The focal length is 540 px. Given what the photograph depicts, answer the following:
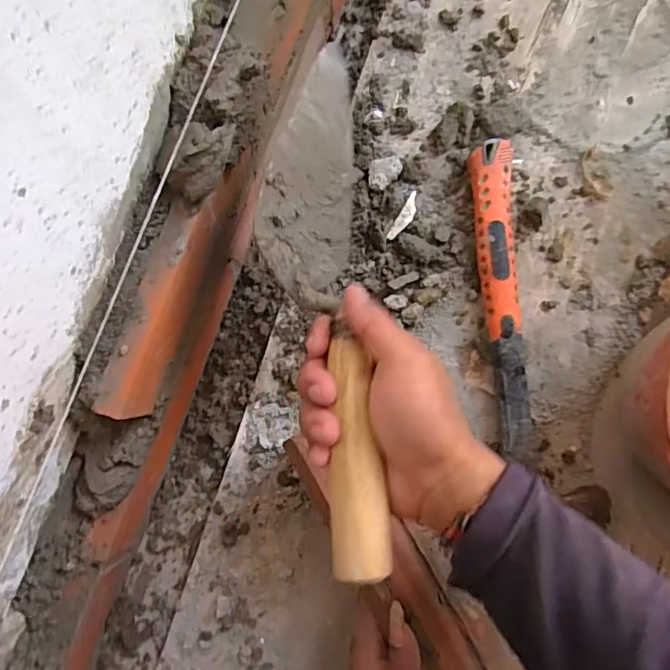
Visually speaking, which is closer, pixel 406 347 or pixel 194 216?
pixel 406 347

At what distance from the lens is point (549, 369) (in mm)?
452

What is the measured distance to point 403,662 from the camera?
13.66 inches

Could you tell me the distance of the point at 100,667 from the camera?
440 mm

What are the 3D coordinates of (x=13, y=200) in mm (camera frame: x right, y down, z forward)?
(-138, -58, 232)

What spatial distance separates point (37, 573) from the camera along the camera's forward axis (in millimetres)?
371

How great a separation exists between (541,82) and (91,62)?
15.45 inches

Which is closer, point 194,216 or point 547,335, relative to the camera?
point 194,216

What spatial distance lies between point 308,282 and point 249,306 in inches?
5.76

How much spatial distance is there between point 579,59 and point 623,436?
13.13 inches

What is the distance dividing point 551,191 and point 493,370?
167mm

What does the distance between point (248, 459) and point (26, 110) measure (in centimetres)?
30.2

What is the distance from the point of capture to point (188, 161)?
0.321 m

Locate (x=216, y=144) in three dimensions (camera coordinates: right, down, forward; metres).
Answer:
(-0.070, -0.112, 0.319)

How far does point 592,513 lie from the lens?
1.333 feet

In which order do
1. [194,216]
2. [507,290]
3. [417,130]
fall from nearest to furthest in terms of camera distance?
1. [194,216]
2. [507,290]
3. [417,130]

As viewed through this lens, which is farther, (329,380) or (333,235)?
(333,235)

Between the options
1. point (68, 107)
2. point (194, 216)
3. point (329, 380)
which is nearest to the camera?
point (68, 107)

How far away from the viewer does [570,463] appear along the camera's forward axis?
0.441 m

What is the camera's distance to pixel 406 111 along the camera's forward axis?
0.482 m

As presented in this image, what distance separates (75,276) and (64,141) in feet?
0.251

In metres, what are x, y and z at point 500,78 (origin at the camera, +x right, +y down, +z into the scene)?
(0.149, -0.231, 0.486)

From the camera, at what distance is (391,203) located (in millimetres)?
463
